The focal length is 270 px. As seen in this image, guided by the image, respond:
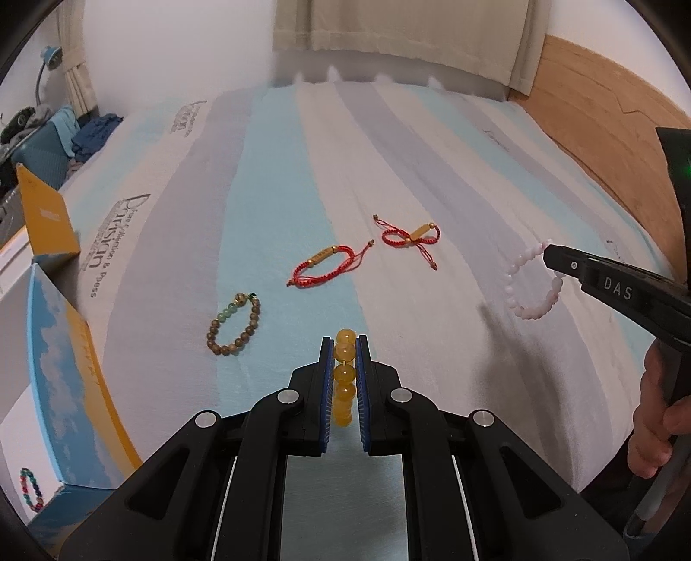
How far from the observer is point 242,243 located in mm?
318

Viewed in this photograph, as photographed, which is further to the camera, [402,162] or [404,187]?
[402,162]

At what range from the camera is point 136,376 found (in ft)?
0.638

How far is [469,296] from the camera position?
0.929ft

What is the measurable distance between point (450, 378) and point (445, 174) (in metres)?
0.414

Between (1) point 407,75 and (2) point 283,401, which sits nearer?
(2) point 283,401

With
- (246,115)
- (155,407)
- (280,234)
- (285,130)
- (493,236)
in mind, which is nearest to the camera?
(155,407)

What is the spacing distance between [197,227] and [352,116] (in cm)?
56.5

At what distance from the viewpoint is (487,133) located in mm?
730

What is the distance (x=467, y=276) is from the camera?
30.2 cm

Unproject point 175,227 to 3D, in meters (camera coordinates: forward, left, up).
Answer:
(0.336, 0.252, 0.084)

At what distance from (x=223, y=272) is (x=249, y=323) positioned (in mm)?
84

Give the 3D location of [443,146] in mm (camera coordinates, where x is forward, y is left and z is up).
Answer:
(588, -259, 357)

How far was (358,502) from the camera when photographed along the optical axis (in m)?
0.158

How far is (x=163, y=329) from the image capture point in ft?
0.760

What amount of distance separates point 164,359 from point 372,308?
0.220 m

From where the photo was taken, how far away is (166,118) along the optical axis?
648 mm
